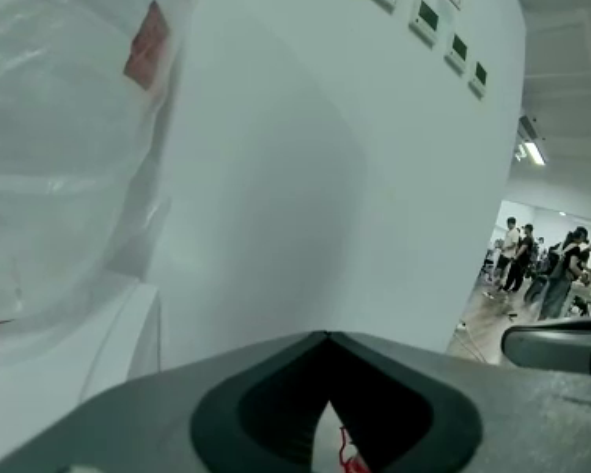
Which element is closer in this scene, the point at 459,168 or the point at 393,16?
the point at 393,16

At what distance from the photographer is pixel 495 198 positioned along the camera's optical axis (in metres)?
0.619

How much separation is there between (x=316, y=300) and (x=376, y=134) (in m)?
0.308

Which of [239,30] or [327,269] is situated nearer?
[239,30]

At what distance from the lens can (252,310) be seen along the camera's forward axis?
0.371 meters

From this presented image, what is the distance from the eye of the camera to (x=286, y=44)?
0.264 m

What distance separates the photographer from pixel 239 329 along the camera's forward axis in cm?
37.2

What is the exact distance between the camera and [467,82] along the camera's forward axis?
1.349ft

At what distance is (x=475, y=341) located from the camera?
2293 millimetres

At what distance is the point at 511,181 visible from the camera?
3503 millimetres

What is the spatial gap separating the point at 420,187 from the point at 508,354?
0.372 meters

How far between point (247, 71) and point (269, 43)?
52mm

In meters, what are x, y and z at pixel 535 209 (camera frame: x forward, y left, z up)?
(3.261, -4.641, 0.416)

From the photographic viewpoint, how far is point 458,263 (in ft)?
1.993

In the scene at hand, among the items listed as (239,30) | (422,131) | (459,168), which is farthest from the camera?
(459,168)

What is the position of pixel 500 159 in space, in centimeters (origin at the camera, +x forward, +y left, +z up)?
(57.0, -65.4, 23.8)

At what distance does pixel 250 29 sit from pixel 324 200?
26.5cm

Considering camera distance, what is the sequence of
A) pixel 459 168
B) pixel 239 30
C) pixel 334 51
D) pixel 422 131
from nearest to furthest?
pixel 239 30
pixel 334 51
pixel 422 131
pixel 459 168

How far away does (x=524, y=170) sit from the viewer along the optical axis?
330.0 centimetres

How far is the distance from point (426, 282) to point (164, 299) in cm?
57.0

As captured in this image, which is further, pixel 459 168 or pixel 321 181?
pixel 459 168

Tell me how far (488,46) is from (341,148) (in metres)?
0.607

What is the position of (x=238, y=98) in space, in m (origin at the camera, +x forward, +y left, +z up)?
(0.268, 0.076, 0.172)
